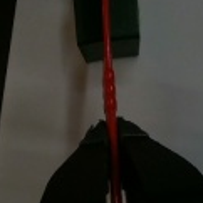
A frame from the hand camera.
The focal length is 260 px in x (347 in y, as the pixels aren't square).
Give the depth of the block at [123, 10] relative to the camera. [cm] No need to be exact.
15 centimeters
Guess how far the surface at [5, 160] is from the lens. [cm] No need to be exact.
18 centimeters
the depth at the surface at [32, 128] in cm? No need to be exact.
18 centimeters
